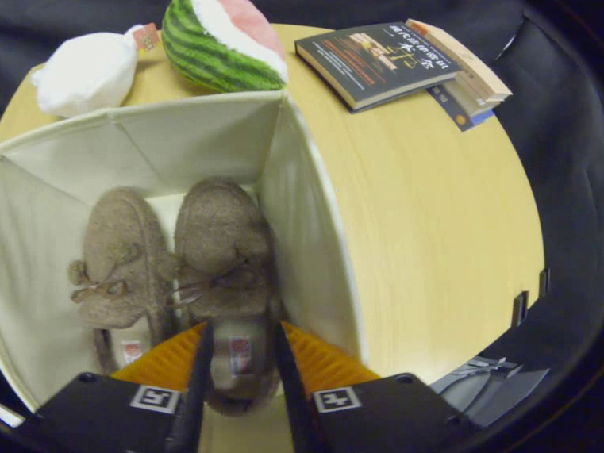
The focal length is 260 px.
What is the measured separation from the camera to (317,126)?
12.90 inches

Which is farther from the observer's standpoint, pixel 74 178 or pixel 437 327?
pixel 437 327

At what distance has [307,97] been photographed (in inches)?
13.29

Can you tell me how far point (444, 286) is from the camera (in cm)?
31.9

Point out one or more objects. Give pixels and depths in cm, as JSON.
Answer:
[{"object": "white plush", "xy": [88, 72], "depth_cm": 15.8}, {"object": "round wooden table", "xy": [436, 228], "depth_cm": 33.8}, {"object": "watermelon-slice plush", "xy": [224, 40], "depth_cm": 19.2}, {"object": "open cream fabric storage box", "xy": [310, 243], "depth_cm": 13.9}]

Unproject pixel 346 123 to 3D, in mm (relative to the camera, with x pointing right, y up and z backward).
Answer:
(71, 170, -343)

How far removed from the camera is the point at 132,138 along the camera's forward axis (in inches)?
4.79

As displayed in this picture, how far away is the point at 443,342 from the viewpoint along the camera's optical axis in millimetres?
302

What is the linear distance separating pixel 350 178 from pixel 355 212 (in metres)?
0.050

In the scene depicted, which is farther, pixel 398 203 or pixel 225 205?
pixel 398 203

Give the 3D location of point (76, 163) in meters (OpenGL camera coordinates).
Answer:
(-0.158, 0.051, -0.123)

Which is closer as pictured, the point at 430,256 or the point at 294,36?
the point at 430,256

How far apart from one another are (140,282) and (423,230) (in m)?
0.339

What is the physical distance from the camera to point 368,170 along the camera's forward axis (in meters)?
0.329

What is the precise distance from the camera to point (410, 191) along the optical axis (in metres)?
0.340

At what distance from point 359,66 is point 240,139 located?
0.985 ft

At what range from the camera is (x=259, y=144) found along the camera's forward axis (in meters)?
0.169

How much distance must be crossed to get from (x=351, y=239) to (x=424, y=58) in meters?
0.397
